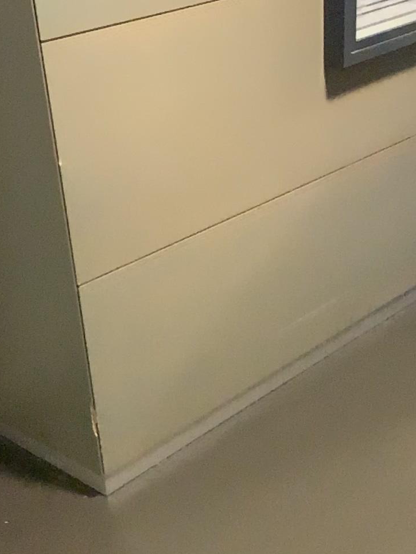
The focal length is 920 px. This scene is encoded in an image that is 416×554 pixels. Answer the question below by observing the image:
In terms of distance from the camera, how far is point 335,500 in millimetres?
2141

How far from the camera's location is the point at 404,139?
263cm

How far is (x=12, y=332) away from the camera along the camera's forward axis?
216 centimetres

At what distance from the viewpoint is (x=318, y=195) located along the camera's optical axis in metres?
2.42

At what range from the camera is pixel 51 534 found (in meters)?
2.10

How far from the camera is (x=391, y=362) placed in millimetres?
2643

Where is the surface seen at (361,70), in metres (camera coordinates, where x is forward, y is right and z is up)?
(2.35, 0.39, 0.53)

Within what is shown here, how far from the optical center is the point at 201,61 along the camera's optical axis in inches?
78.7

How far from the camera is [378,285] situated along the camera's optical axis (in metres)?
2.76

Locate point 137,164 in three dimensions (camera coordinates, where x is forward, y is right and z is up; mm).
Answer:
(1953, -150, 238)

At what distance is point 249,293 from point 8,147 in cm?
76

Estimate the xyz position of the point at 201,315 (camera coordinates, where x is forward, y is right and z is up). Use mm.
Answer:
(2248, -15, -94)

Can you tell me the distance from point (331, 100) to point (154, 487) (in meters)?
1.06

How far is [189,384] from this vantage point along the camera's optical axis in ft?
7.53
